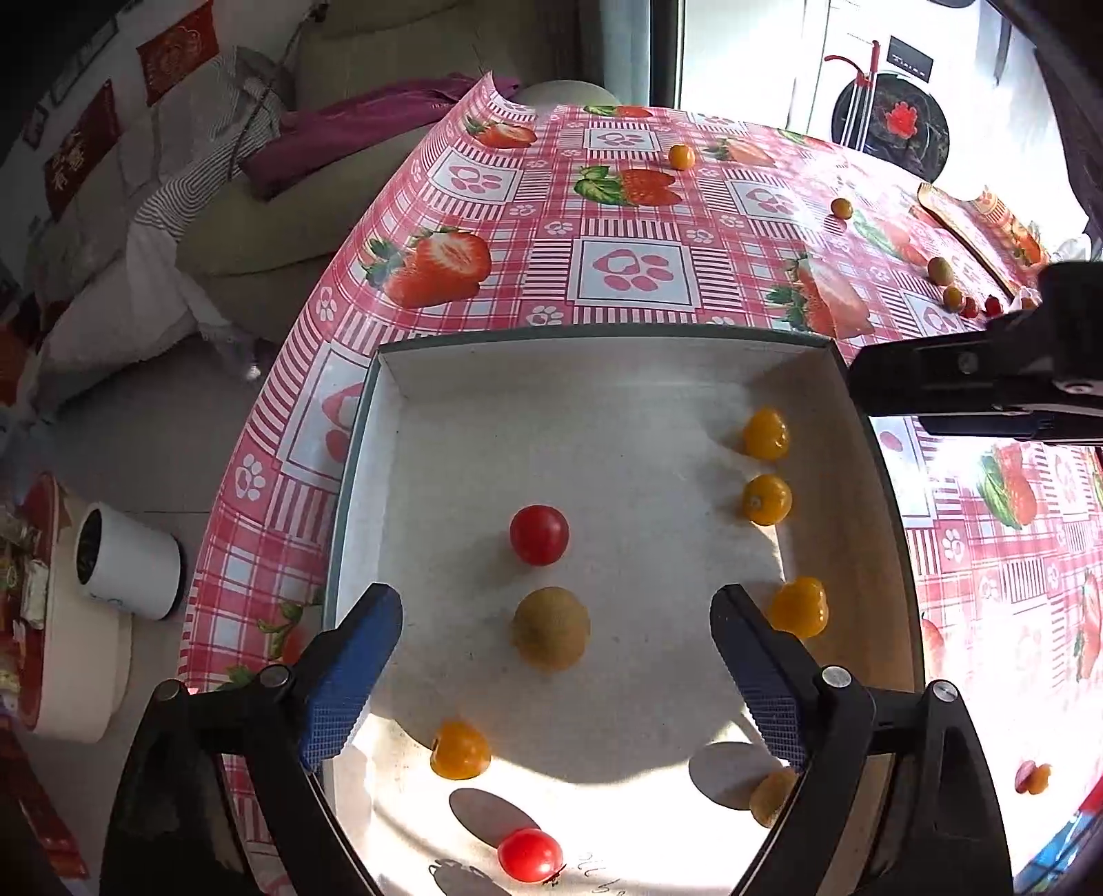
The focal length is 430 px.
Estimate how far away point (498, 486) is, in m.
0.17
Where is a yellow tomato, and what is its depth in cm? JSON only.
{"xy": [798, 611], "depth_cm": 12.4}
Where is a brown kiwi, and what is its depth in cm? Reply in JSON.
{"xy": [549, 630], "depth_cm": 12.4}
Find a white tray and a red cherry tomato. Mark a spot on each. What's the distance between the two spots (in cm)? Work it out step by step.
White tray: at (618, 427), depth ≈ 18.1 cm
Red cherry tomato: at (538, 530), depth ≈ 14.5 cm
Offset in the image plane ≈ 5.1 cm
Depth offset = 18.1 − 14.5 = 3.6 cm
Distance = √(offset in the image plane² + depth offset²) = √(5.1² + 3.6²) = 6.2 cm
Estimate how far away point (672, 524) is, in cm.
16.1
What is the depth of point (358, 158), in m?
0.57
